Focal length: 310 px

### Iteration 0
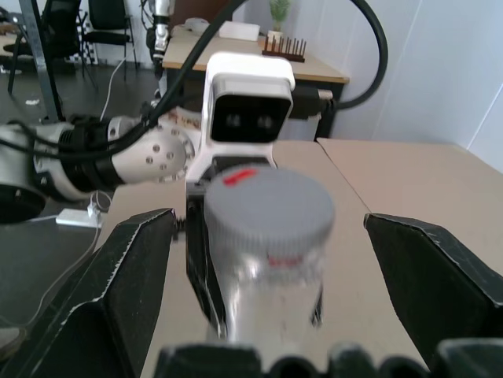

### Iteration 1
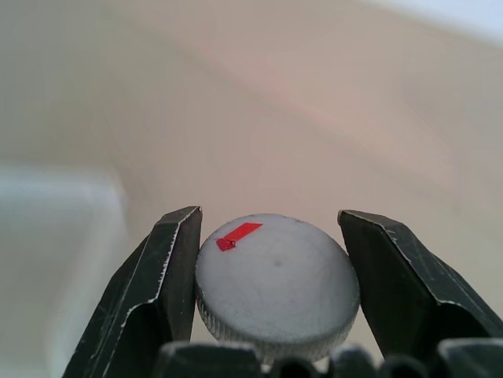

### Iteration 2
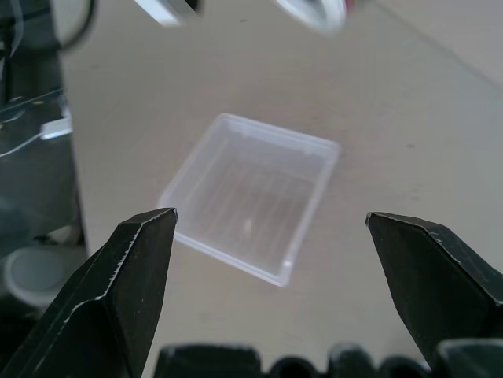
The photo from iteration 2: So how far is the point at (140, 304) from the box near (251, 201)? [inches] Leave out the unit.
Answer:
7.8
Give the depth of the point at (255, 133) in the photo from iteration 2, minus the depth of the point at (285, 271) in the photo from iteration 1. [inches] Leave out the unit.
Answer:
8.5
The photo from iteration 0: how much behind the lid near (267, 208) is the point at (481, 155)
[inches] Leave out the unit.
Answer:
25.8
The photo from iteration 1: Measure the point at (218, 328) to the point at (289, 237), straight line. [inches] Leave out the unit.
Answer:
1.3
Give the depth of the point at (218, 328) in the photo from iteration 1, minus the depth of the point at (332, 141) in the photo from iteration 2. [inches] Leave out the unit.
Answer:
-8.3
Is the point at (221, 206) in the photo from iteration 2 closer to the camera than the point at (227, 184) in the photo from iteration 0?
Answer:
nope
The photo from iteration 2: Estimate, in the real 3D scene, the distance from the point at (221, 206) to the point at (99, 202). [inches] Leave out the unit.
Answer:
4.4
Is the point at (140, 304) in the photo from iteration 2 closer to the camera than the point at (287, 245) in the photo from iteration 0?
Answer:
yep
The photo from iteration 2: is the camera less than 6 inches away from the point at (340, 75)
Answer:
nope
